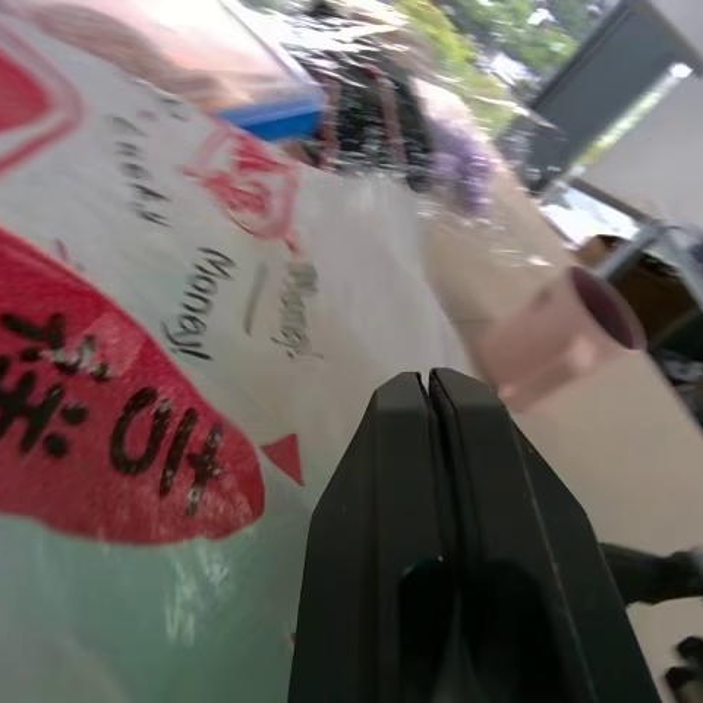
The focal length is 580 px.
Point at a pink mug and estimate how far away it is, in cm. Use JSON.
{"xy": [577, 322], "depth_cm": 36.9}
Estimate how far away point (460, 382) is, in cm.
8.6
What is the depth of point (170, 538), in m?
0.074
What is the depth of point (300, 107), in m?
0.326
